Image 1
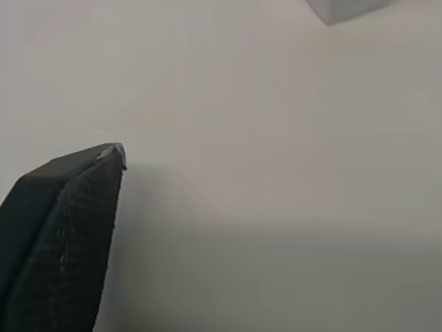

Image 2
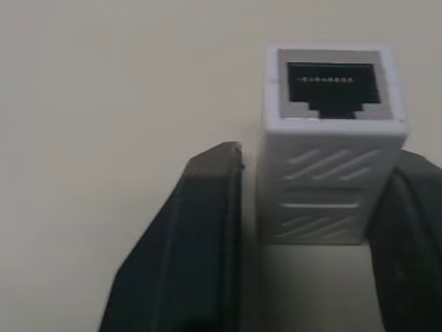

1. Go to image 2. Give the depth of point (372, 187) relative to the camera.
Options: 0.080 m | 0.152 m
0.080 m
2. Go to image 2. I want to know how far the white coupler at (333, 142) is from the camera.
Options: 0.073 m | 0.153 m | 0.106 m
0.073 m
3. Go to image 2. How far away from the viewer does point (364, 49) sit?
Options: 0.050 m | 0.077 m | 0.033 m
0.077 m
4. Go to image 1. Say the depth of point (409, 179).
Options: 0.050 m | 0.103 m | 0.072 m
0.103 m
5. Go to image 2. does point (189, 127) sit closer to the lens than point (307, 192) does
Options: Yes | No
No
